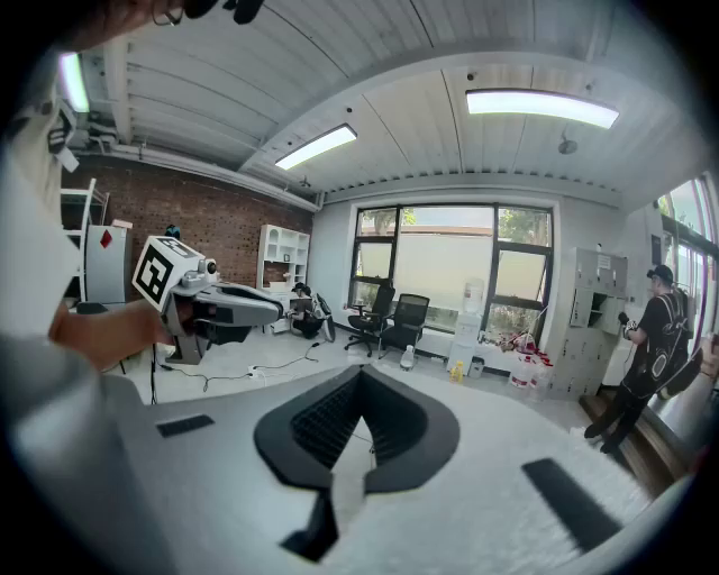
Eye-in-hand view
### From where this photo was taken, how far away is point <262, 279>? In m, please.
2.84 m

### I'm trying to figure out if point <433, 328> or point <219, 384> is closer to the camera. Which?
Point <219, 384>

### Need to know the nearer one: point <354, 210> or point <427, 328>.
Point <427, 328>

### Can you tell how far point <420, 362> is from the camera? In m, please.
2.35 m

### Now find how far point <219, 384> is from point <262, 279>. In m, please.
1.97 m

### How much distance separates the camera from point <237, 289>? In m, please.
0.21 m

